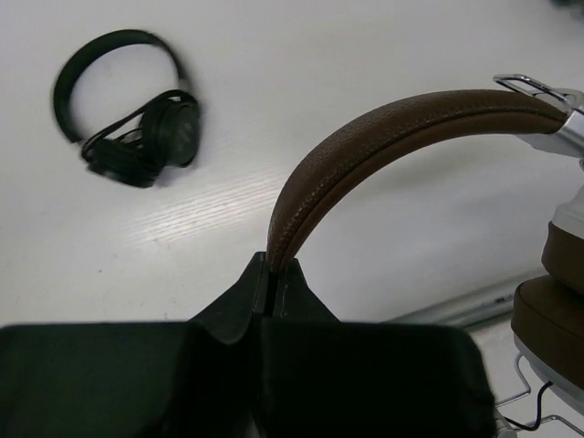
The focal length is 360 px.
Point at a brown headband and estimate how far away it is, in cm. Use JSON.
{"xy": [392, 131], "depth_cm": 10.8}
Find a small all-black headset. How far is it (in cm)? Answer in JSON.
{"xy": [132, 159], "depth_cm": 34.5}
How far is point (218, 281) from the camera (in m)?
0.410
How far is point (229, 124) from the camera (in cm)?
40.0
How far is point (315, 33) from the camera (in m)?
0.394
